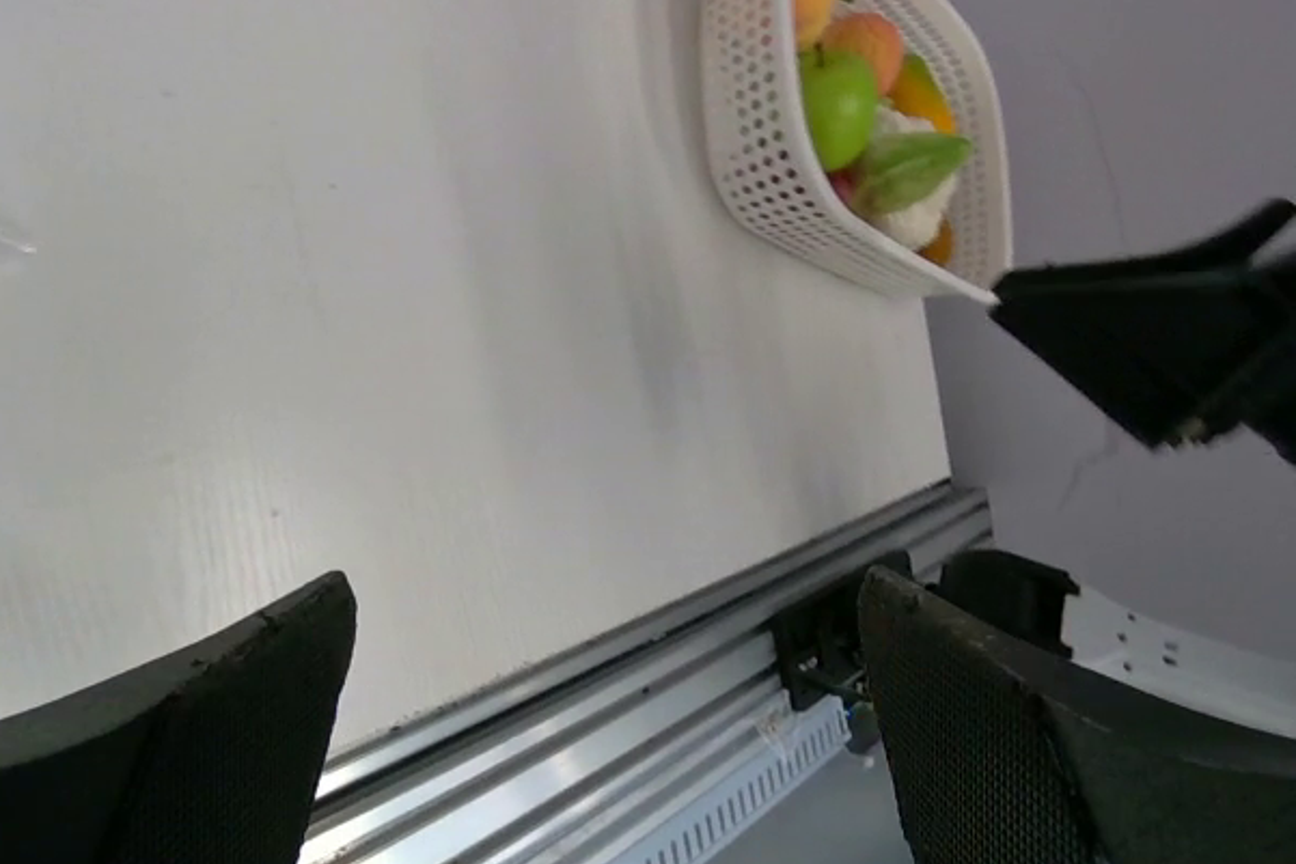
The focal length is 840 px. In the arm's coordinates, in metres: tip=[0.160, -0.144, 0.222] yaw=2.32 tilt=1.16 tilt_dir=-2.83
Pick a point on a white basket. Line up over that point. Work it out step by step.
White basket: pixel (770, 182)
Going straight down, the gripper lands at: (192, 566)
Offset right in the picture ≈ 0.320 m
Offset up in the picture ≈ 0.235 m
Picture right, in the arm's axes = (cos(yaw), sin(yaw)) = (cos(2.32), sin(2.32)) = (-0.681, 0.732)
Picture up, in the arm's axes = (-sin(yaw), cos(yaw)) = (-0.732, -0.681)
Move = offset right × picture right + offset up × picture up = 0.320 × (-0.681, 0.732) + 0.235 × (-0.732, -0.681) = (-0.390, 0.074) m
Goal = tip + move = (0.160, -0.144) + (-0.390, 0.074) = (-0.230, -0.070) m
Distance to move = √((-0.390)² + 0.074²) = 0.397 m
Lined up before moving (within 0.02 m)? 0.397 ≥ 0.02, so no
